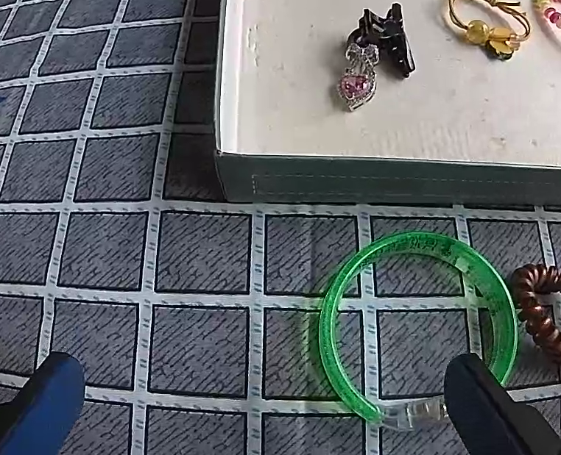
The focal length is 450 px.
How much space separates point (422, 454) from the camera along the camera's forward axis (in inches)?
5.75

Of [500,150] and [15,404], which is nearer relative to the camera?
[15,404]

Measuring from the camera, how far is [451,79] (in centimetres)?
20.9

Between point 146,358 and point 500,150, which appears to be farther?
point 500,150

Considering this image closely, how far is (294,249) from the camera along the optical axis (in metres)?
0.18

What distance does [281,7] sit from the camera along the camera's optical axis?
9.08 inches

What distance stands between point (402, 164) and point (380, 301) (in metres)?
0.05

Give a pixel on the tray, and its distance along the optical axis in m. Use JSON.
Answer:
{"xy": [473, 186], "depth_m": 0.168}

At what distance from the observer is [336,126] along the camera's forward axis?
7.78 inches

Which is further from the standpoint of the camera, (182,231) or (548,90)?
(548,90)

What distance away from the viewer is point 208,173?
0.625 feet

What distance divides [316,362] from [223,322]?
0.04m

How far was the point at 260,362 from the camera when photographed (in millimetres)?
160

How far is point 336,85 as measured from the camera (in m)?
0.21

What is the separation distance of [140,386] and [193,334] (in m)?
0.03

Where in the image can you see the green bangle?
[417, 314]

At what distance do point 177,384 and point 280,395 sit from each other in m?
0.04

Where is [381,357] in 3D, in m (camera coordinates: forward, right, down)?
(0.161, 0.038, 0.048)

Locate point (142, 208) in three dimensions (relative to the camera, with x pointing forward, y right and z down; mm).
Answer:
(185, -58, -8)
